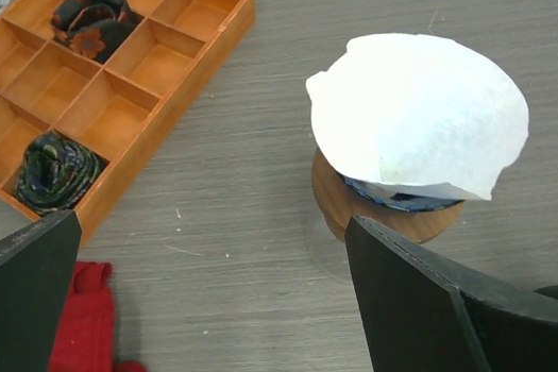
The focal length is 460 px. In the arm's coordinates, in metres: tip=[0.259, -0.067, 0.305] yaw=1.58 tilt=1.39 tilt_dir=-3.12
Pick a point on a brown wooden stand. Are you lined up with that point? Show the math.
Brown wooden stand: at (340, 202)
Where the gripper would land, going straight down: (247, 353)
Gap right in the picture ≈ 0.070 m
Gap up in the picture ≈ 0.070 m
Picture right, in the arm's axes = (cos(yaw), sin(yaw)) = (cos(1.58), sin(1.58)) = (-0.009, 1.000)
Picture up, in the arm's axes = (-sin(yaw), cos(yaw)) = (-1.000, -0.009)
Move = gap right × picture right + gap up × picture up = 0.070 × (-0.009, 1.000) + 0.070 × (-1.000, -0.009) = (-0.071, 0.069) m
New position = tip + move = (0.259, -0.067) + (-0.071, 0.069) = (0.188, 0.002) m
Length of the move = √((-0.071)² + 0.069²) = 0.099 m
Lined up (within 0.02 m)? 0.099 ≥ 0.02, so no
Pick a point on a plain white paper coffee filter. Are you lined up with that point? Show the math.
Plain white paper coffee filter: at (421, 114)
Where the gripper would land, going straight down: (247, 353)
Gap right in the picture ≈ 0.103 m
Gap up in the picture ≈ 0.083 m
Picture right, in the arm's axes = (cos(yaw), sin(yaw)) = (cos(1.58), sin(1.58)) = (-0.009, 1.000)
Picture up, in the arm's axes = (-sin(yaw), cos(yaw)) = (-1.000, -0.009)
Move = gap right × picture right + gap up × picture up = 0.103 × (-0.009, 1.000) + 0.083 × (-1.000, -0.009) = (-0.084, 0.102) m
New position = tip + move = (0.259, -0.067) + (-0.084, 0.102) = (0.175, 0.035) m
Length of the move = √((-0.084)² + 0.102²) = 0.132 m
Lined up (within 0.02 m)? 0.132 ≥ 0.02, so no
